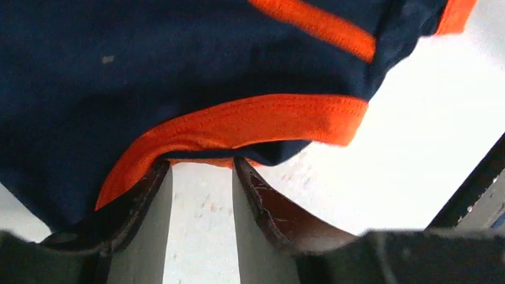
Prompt: Check whether the navy cloth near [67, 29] sits less than 6 centimetres away from the jaw tips. (yes/no)
Response: No

